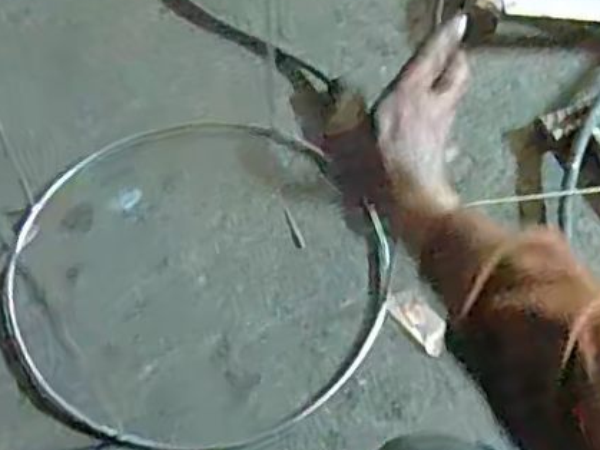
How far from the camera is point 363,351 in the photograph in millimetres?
897

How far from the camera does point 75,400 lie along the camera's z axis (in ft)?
2.81

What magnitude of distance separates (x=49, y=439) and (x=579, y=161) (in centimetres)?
66.9

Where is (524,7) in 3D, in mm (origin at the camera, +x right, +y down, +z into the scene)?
(309, -298, 1128)

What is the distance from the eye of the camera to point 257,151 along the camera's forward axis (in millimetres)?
1039

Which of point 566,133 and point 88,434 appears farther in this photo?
point 566,133

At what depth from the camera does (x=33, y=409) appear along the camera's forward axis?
85.5cm

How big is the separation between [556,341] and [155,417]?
1.785ft

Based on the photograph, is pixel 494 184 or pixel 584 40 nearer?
pixel 494 184

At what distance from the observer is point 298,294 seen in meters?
0.94

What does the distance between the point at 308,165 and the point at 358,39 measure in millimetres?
245

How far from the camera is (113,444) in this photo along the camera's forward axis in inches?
32.77

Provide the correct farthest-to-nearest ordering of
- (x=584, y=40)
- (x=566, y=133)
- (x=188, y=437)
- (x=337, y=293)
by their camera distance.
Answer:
(x=584, y=40) → (x=566, y=133) → (x=337, y=293) → (x=188, y=437)

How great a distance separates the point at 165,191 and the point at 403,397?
37.5 cm

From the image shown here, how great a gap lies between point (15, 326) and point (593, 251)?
0.65 m

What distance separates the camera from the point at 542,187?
1002mm

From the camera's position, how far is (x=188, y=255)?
3.196 feet

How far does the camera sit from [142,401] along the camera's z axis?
86.2cm

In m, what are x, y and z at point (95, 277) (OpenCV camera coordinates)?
(-0.226, 0.057, 0.951)

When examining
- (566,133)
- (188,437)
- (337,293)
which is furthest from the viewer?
(566,133)

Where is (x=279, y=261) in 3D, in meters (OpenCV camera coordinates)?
(-0.022, 0.041, 0.964)

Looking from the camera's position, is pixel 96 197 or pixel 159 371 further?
pixel 96 197

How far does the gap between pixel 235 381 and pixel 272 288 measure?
0.12 meters
